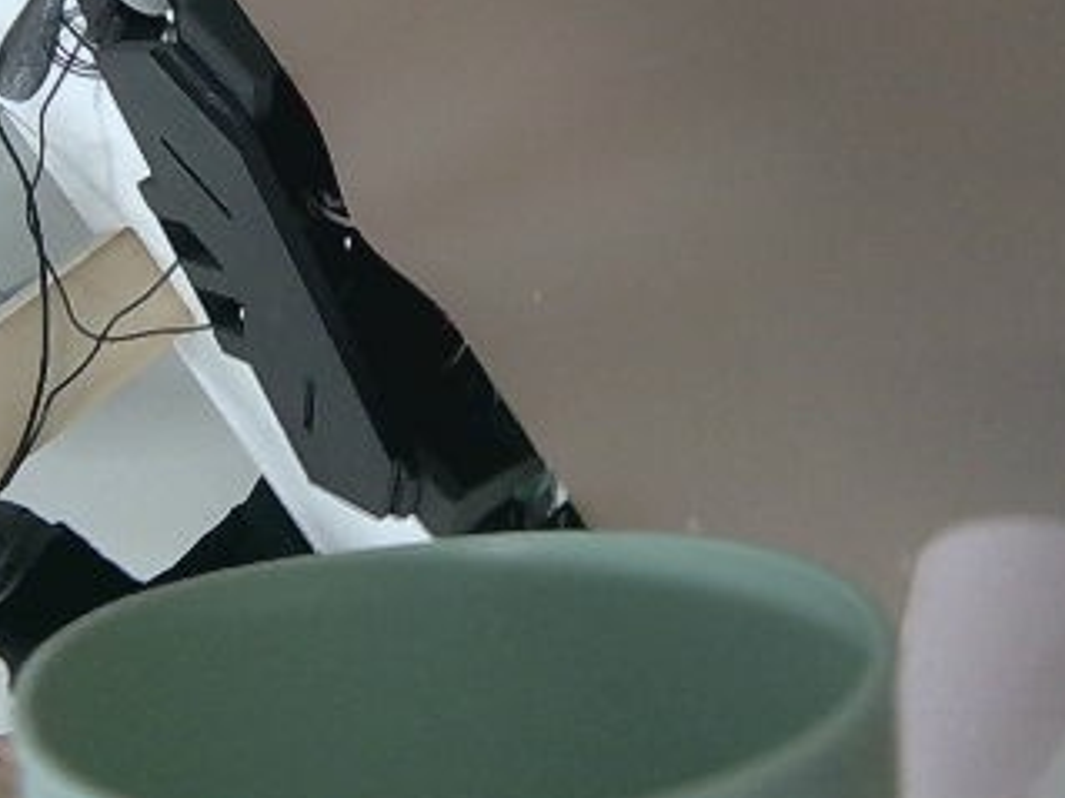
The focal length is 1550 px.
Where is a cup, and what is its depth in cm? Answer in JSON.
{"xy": [475, 772], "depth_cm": 18.4}
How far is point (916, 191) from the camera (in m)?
0.391
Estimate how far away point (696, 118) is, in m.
0.439
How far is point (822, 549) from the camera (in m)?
0.525
